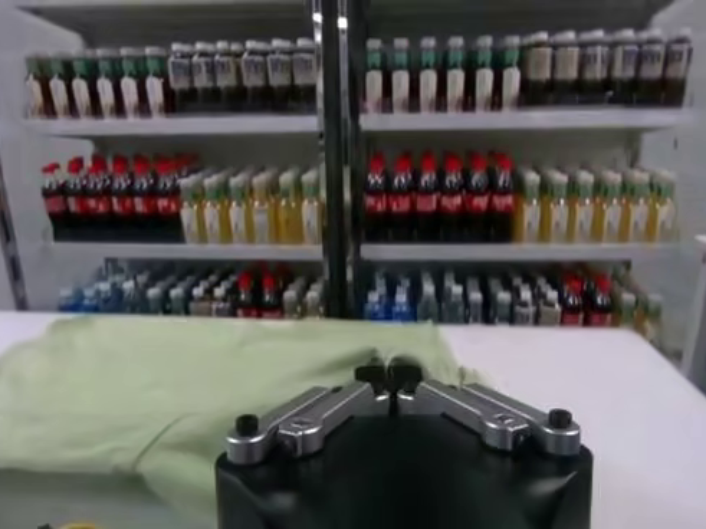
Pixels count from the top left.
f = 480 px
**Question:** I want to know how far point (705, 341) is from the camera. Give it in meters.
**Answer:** 1.116 meters.

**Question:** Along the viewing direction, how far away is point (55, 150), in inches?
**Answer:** 68.0 inches.

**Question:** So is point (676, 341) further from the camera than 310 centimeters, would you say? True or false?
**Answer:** False.

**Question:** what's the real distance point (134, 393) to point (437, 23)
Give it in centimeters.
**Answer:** 138.6 centimeters.

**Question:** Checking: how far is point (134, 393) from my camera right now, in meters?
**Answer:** 0.510 meters.

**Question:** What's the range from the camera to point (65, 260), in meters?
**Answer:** 1.659 meters.

